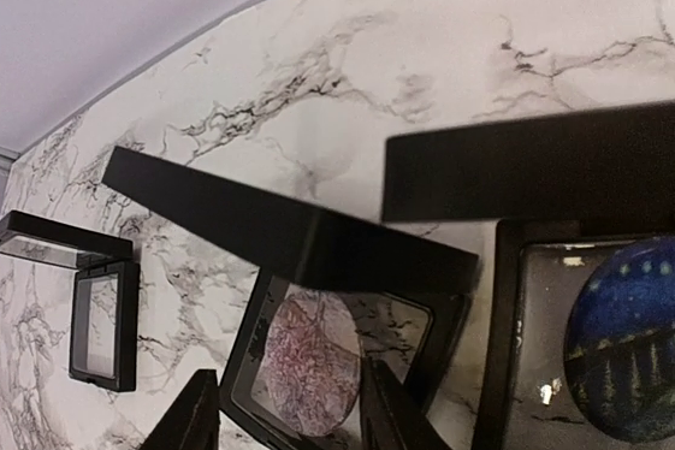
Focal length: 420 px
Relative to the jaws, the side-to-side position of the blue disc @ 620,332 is 7 cm to the right.
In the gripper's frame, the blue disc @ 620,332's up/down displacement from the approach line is 3 cm up.
